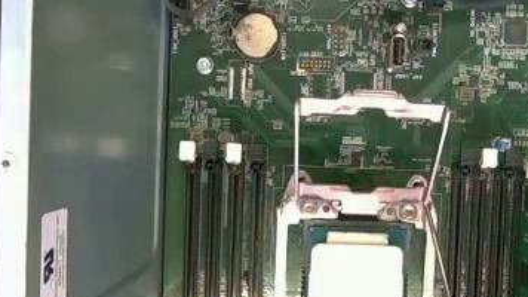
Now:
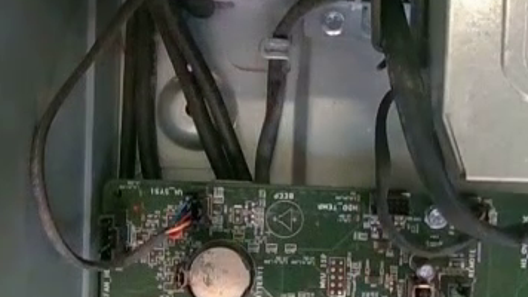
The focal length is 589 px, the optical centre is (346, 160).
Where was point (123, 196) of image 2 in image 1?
out of view
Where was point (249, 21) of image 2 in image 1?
out of view
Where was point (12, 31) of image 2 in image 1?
out of view
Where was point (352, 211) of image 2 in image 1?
out of view
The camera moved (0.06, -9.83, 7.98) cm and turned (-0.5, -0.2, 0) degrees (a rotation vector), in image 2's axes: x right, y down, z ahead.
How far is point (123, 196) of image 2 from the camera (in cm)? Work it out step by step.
In image 1: out of view, so can't triangulate
Depth ≈ 19.4 cm
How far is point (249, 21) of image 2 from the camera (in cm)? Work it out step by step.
In image 1: out of view, so can't triangulate
Depth ≈ 21.0 cm
